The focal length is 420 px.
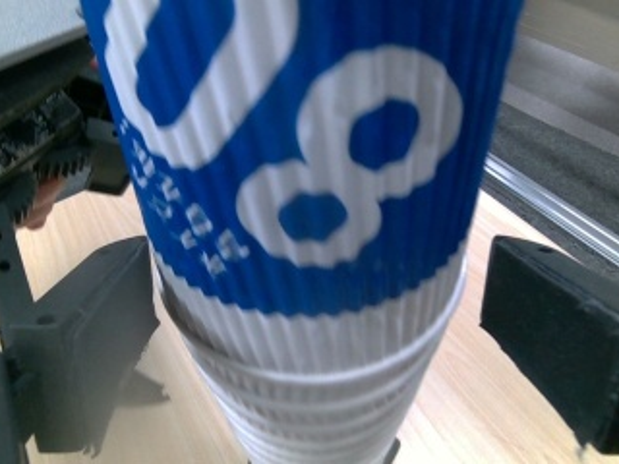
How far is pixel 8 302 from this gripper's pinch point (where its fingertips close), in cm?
9.2

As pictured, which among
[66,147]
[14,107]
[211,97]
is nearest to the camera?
[211,97]

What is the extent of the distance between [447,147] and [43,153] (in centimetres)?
14.2

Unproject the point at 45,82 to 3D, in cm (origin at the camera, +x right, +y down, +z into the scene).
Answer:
(-8.1, -4.6, 12.3)

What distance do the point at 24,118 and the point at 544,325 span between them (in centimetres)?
16.2

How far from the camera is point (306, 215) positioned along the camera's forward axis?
2.48 inches

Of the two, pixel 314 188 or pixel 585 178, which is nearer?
pixel 314 188

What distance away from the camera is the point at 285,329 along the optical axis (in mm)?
78

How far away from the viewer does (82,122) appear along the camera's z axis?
0.16 meters

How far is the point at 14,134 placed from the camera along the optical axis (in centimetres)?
13.3

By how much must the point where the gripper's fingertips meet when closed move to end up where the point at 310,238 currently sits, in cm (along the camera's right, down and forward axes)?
(-0.1, -0.5, -4.7)

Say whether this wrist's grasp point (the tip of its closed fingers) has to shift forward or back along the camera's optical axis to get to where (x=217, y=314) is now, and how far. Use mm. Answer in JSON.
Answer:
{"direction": "back", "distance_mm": 32}

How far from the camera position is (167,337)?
403 millimetres

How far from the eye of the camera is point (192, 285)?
0.256 feet

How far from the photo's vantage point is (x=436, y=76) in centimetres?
5.5

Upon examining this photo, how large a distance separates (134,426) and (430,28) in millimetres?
393

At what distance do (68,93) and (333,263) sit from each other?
5.67 inches

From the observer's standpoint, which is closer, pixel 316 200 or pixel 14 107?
pixel 316 200

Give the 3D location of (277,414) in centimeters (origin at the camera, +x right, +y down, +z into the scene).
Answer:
(-0.8, 4.3, 9.8)

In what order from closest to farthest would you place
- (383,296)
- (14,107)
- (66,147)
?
(383,296)
(14,107)
(66,147)

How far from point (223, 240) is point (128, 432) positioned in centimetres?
35.6

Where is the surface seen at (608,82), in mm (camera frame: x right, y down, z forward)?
(1159, -584, 1708)

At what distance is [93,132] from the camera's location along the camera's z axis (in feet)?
0.51

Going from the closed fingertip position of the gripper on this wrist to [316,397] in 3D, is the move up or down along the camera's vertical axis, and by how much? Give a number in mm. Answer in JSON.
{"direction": "down", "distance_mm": 29}

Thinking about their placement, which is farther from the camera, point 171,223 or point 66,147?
point 66,147

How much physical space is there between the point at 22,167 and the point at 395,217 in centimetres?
13.3

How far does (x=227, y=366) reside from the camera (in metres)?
0.09
